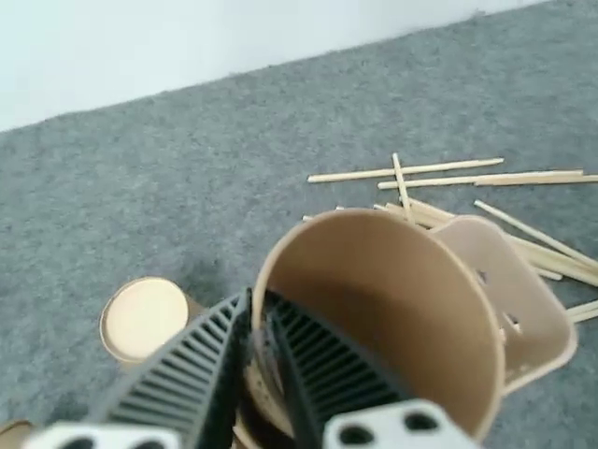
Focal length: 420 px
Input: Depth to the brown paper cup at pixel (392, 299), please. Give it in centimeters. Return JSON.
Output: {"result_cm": 15.9}
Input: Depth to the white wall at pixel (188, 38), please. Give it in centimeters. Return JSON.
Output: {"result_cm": 44.5}
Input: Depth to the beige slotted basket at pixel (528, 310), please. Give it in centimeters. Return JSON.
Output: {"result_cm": 20.1}
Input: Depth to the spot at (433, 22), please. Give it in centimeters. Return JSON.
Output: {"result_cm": 53.1}
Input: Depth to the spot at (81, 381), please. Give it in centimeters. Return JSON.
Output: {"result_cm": 32.8}
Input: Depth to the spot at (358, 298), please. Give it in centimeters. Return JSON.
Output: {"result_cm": 16.7}
